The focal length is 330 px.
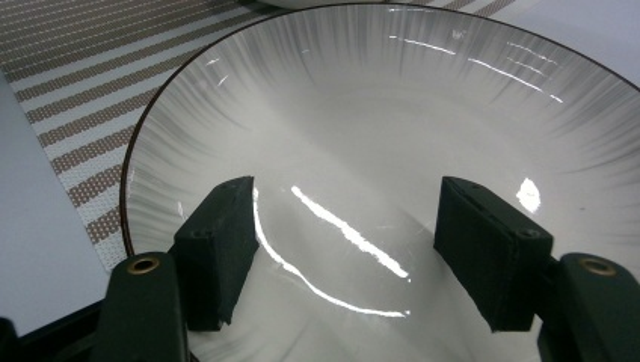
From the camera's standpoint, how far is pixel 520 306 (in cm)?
6.6

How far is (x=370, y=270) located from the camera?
107 millimetres

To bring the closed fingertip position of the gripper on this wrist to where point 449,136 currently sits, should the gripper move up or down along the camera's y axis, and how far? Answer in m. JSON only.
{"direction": "up", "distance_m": 0.026}

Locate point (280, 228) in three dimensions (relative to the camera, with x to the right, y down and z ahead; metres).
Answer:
(-0.014, 0.017, 0.116)

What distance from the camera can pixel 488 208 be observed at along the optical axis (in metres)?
0.074

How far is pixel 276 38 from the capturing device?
0.506ft

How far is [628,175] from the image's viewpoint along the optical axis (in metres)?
0.113

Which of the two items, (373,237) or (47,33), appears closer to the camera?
(373,237)

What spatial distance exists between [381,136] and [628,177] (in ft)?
0.288

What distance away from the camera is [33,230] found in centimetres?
12.7

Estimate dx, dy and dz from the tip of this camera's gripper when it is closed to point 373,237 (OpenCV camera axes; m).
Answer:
(0.010, 0.013, 0.003)

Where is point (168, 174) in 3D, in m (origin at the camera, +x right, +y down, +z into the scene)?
(-0.050, -0.002, 0.109)

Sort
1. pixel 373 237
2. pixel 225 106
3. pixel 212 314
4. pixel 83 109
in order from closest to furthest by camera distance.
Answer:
1. pixel 212 314
2. pixel 373 237
3. pixel 225 106
4. pixel 83 109

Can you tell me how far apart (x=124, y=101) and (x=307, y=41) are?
0.343 feet

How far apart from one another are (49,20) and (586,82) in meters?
0.328

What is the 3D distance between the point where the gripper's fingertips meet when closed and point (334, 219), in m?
0.011

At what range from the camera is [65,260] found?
12.0 centimetres

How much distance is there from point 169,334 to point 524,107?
6.24 inches

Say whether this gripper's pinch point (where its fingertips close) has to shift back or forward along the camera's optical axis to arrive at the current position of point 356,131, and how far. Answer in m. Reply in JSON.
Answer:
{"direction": "forward", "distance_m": 0.035}

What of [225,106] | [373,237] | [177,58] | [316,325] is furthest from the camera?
[177,58]

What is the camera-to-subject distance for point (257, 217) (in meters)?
0.118

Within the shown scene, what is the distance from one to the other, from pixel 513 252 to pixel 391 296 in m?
0.046

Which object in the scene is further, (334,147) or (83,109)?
(83,109)

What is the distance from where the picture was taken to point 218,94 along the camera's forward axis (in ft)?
0.449

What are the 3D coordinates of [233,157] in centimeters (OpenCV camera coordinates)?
(-3.4, -0.9, 13.1)

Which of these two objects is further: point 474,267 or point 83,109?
point 83,109

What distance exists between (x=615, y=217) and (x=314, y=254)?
0.101 metres
